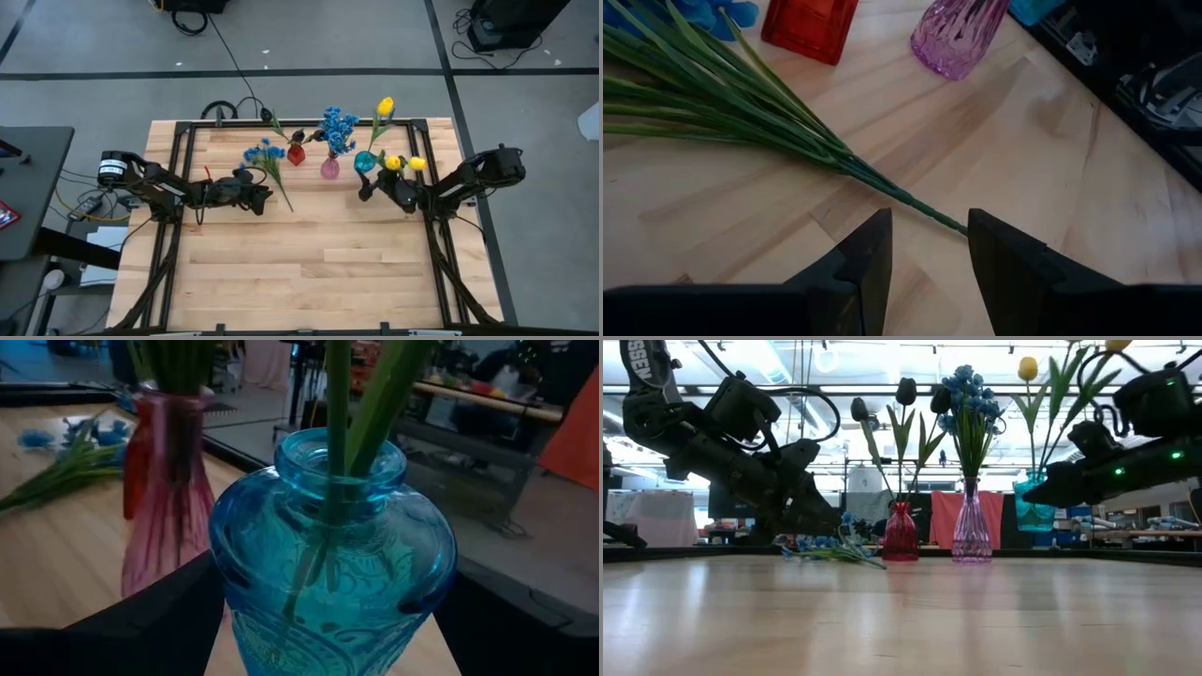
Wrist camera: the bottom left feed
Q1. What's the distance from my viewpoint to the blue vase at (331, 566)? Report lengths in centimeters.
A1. ~7.6 cm.

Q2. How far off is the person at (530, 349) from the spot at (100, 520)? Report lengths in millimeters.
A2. ~2896 mm.

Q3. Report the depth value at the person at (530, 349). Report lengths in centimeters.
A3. ~226.2 cm.

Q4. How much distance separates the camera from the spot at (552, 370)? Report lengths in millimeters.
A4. ~2190 mm.

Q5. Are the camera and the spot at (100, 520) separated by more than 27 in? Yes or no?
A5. No.

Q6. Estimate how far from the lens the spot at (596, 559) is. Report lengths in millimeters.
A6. ~2084 mm.

